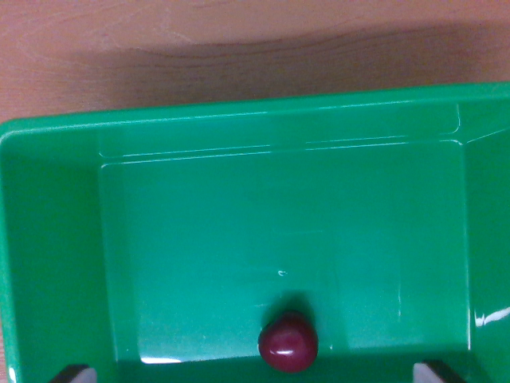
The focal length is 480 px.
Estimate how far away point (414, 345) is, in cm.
46.3
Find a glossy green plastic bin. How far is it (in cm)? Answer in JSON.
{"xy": [162, 229], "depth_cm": 46.9}
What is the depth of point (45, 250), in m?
0.381
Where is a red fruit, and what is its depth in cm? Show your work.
Location: (288, 342)
Endpoints: (267, 363), (312, 326)
Span in pixels = √((312 - 267)² + (363 - 326)²) = 58 px
Physical span ≈ 5.0 cm
Depth = focal length · physical span / span in pixels = 480 · 5.0 / 58 = 41.4 cm
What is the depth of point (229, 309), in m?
0.472
